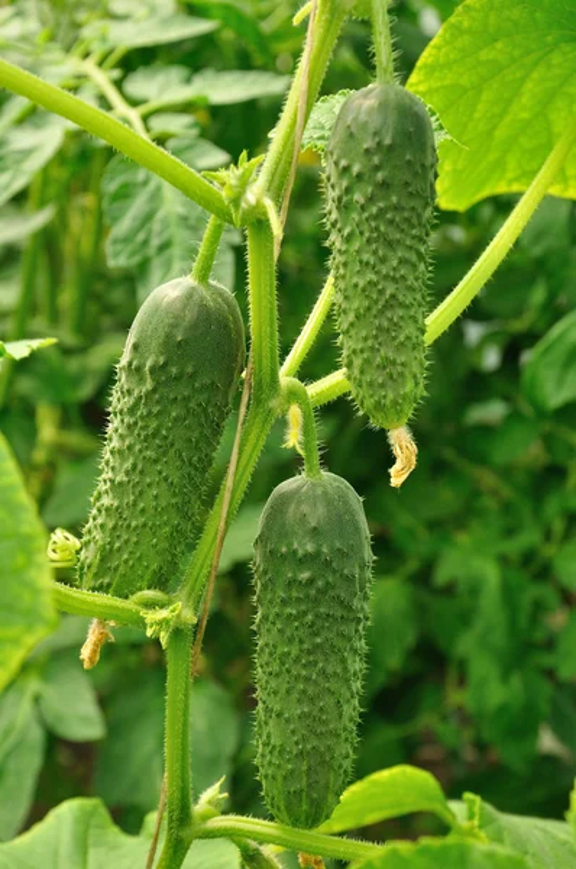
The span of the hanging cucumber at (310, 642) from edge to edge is 0.031 meters.
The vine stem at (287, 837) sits 0.541 meters from the camera.
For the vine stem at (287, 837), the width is 0.006 meters.
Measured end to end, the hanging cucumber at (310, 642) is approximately 0.102 meters.
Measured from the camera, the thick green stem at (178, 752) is 0.534 meters away.
